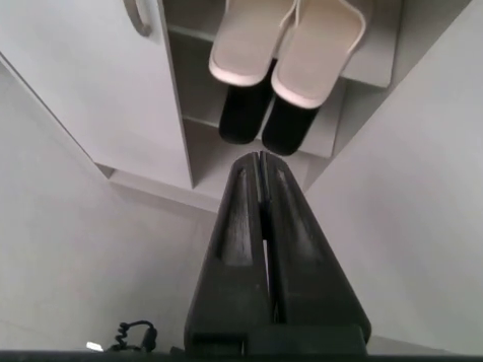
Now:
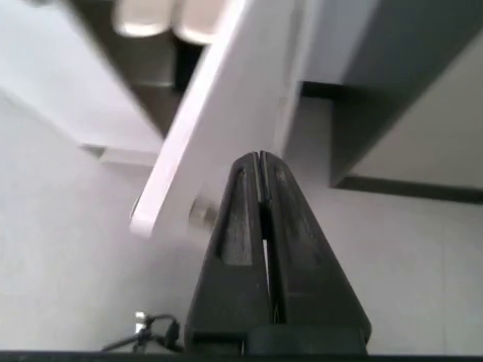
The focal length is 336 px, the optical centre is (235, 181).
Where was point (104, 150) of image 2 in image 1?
[113, 172]
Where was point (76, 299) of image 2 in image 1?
[54, 327]
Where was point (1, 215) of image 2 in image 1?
out of view
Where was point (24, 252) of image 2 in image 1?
[4, 267]
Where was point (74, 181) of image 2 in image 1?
[76, 197]
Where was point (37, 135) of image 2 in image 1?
[44, 142]
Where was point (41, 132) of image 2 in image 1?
[49, 140]
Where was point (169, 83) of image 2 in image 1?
[216, 125]
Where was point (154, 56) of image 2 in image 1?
[205, 92]
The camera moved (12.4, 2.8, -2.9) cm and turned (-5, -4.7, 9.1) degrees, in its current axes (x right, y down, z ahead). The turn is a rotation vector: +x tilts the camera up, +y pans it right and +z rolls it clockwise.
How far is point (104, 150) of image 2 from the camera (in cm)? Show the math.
Same point in image 1: (113, 172)
Lens distortion: small
Corrected for the turn = (113, 172) rotated by (5, 4.7, -9.1) degrees = (141, 160)
Disparity in x = 141 - 104 = 37 px
Pixels from centre = 141 - 235 = -94 px
Depth = (focal length · move right - pixels from centre · move ahead) / disparity = (336 · 12.4 - (-94) · (-2.9)) / 37 = (4166.4 - 272.6) / 37 = 3893.8 / 37 = 105.2 cm
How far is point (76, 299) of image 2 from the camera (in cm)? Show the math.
Same point in image 1: (54, 327)
Lens distortion: small
Corrected for the turn = (54, 327) rotated by (5, 4.7, -9.1) degrees = (115, 311)
Disparity in x = 115 - 76 = 39 px
Pixels from centre = 115 - 235 = -120 px
Depth = (focal length · move right - pixels from centre · move ahead) / disparity = (336 · 12.4 - (-120) · (-2.9)) / 39 = (4166.4 - 348) / 39 = 3818.4 / 39 = 97.9 cm
